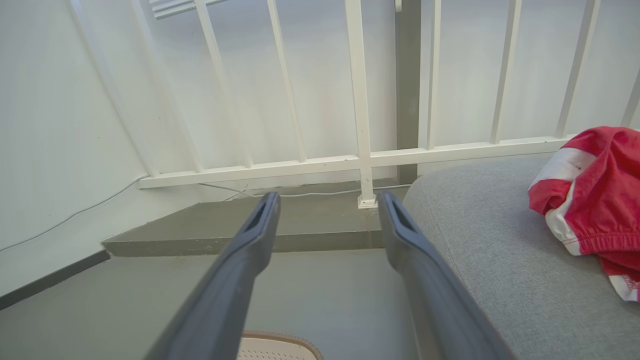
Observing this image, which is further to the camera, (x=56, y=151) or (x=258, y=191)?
(x=258, y=191)

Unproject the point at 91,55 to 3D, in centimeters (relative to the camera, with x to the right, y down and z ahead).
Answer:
(-70.1, -38.0, 71.2)

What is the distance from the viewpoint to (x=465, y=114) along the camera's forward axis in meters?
0.880

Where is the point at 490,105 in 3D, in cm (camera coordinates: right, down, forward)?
(60.3, -26.1, 85.2)

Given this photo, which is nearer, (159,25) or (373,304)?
(373,304)

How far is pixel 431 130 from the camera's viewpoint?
2.321ft

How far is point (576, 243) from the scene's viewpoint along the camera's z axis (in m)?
0.228

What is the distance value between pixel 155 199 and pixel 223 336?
3.611 feet

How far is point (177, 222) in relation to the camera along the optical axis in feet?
3.104

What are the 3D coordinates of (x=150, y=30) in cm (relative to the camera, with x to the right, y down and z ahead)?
(-52.7, -46.6, 73.7)

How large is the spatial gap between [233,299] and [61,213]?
1.118 m

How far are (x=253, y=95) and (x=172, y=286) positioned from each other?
725mm

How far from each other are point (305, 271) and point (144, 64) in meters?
0.864

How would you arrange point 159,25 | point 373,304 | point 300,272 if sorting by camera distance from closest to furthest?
point 373,304
point 300,272
point 159,25

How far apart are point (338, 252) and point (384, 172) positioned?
0.427 m

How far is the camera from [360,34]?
616 mm

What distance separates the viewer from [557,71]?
0.751m

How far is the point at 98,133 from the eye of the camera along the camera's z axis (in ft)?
2.571

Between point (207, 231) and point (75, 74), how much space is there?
633 mm

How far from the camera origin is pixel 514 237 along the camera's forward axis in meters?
0.285

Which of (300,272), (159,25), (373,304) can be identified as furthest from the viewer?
(159,25)

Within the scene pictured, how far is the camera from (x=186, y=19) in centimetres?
83.7

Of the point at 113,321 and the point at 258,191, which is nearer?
the point at 113,321
